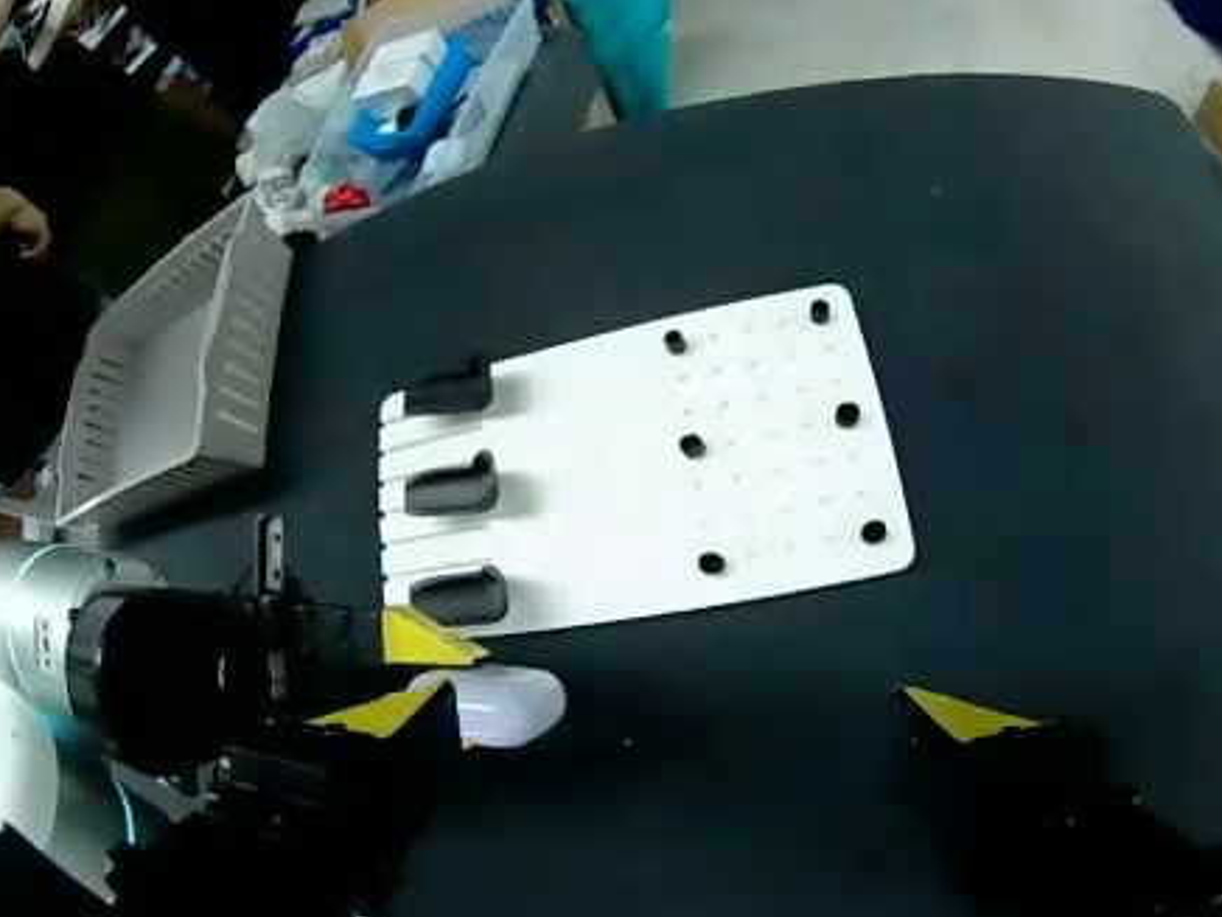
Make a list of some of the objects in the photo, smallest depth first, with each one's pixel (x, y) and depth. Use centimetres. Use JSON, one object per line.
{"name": "white perforated board", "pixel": [738, 452], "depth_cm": 30.0}
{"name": "blue plastic object", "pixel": [371, 136], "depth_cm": 57.2}

